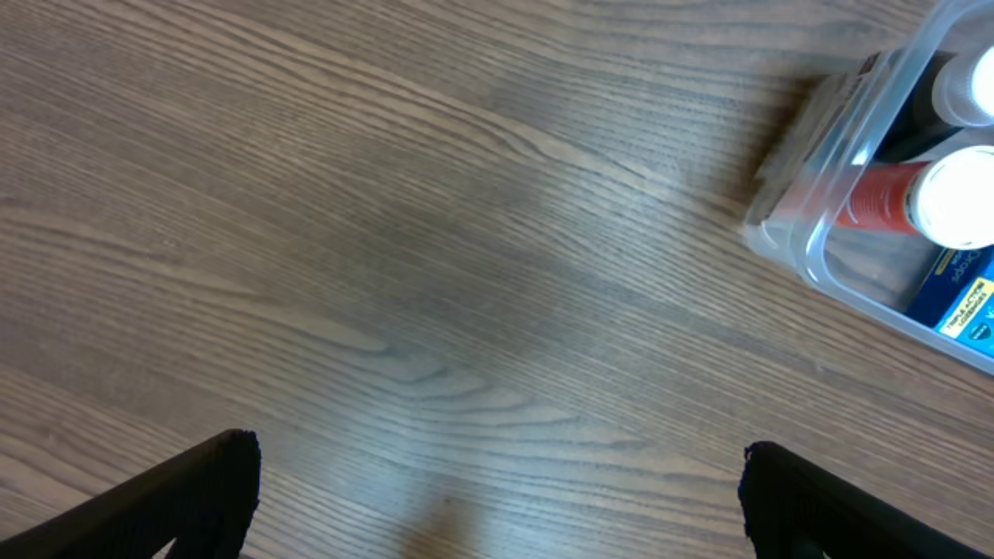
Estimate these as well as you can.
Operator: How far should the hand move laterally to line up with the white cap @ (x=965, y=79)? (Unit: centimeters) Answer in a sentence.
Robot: The horizontal offset in the image from the tool tip to the white cap @ (x=965, y=79) is 17.7 cm right.
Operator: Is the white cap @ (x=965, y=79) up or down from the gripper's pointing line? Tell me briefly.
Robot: Move the gripper up.
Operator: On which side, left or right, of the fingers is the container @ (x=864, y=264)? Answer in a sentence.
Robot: For alignment with the container @ (x=864, y=264), the direction of travel is right.
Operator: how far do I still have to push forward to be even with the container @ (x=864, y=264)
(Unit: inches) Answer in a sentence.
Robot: Depth-wise, along the approach, the container @ (x=864, y=264) lies in front of the fingers by 8.3 in.
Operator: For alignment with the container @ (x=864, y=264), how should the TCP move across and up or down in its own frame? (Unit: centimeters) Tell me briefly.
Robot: You'd move 22.6 cm right and 5.4 cm down.
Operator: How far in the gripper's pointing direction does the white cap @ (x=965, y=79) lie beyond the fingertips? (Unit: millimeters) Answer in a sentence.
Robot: The gripper's remaining advance to be level with the white cap @ (x=965, y=79) is 133 mm.
